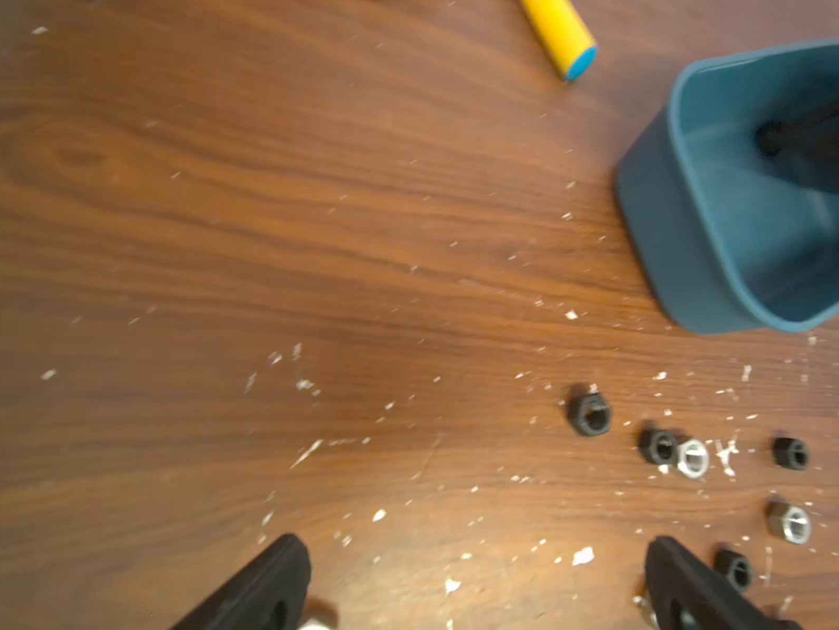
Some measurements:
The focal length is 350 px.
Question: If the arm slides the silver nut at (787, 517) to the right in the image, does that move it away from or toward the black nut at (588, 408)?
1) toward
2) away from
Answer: 2

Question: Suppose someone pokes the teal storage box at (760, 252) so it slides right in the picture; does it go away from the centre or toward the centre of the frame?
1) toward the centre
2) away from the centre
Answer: 2

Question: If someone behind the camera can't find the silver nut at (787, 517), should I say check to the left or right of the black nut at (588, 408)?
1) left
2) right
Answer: 2

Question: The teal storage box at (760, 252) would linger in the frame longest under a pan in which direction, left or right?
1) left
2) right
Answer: 2

